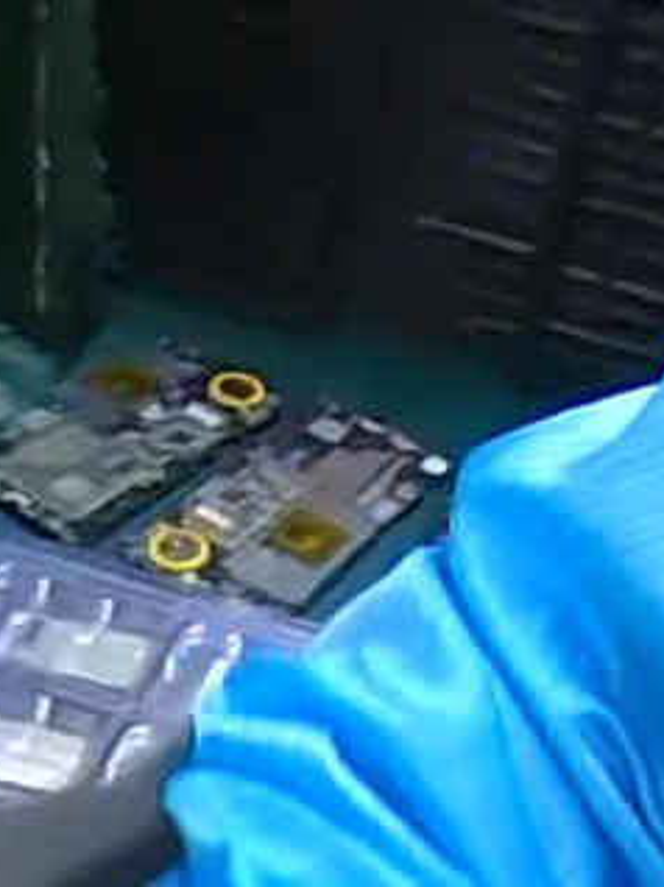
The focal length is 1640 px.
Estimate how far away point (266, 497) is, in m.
0.593
